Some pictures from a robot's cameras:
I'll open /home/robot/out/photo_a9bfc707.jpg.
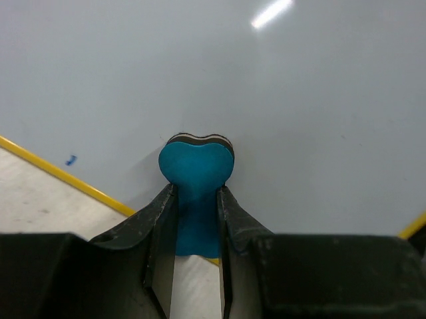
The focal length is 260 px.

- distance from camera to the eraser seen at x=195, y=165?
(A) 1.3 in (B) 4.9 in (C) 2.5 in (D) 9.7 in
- B
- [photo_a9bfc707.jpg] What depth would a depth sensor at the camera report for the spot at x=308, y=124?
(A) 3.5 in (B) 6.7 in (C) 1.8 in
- B
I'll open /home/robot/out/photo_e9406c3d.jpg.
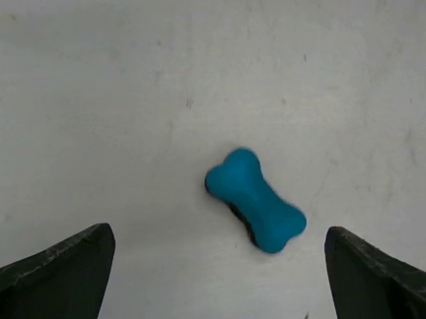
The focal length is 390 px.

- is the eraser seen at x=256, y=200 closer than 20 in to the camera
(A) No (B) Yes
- B
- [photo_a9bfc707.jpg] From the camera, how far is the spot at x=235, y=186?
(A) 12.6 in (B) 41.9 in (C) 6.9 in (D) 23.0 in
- C
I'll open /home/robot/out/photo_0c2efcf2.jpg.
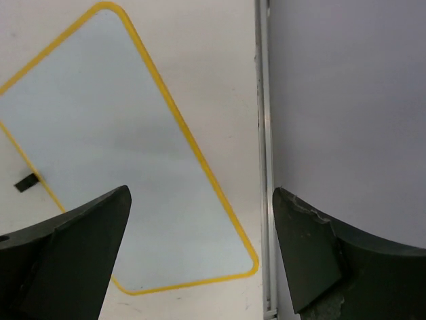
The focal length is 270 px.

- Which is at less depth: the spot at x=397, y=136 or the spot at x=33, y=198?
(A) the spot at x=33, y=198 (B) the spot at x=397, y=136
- B
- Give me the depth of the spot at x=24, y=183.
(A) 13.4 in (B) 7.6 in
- A
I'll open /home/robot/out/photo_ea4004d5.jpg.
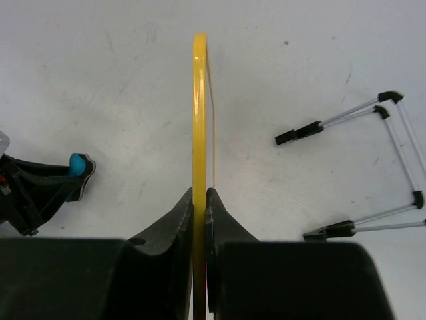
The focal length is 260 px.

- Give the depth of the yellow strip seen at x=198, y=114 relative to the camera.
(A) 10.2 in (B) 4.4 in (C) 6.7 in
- B
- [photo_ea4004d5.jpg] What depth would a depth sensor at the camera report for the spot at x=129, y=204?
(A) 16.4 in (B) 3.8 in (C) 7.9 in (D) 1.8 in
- A
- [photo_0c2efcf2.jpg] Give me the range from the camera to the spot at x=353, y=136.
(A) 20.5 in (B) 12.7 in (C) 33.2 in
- B
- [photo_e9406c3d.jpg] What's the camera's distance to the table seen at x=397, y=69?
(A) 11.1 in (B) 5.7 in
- A
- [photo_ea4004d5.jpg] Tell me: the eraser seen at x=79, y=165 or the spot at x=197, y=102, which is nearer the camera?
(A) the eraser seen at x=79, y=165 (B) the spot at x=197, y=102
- B
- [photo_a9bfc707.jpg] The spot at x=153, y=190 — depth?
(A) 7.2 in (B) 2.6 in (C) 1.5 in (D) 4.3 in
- A
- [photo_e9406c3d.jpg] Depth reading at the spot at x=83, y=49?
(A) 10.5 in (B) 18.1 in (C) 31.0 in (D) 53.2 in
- A
